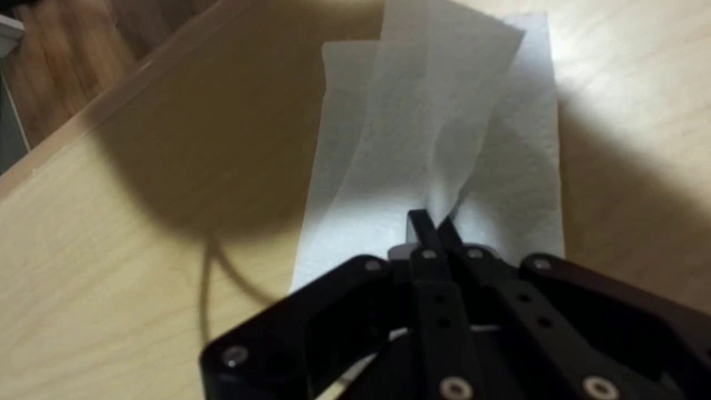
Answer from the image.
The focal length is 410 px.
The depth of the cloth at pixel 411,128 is 174 mm.
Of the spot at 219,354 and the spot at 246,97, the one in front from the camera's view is the spot at 219,354.
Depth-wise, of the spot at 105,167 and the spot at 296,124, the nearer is the spot at 296,124.
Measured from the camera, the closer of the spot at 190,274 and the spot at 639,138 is the spot at 639,138.
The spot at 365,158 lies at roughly 180 mm from the camera.
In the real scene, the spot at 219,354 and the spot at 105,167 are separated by 201 mm, point to point.
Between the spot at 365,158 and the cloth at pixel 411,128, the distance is 24 mm.
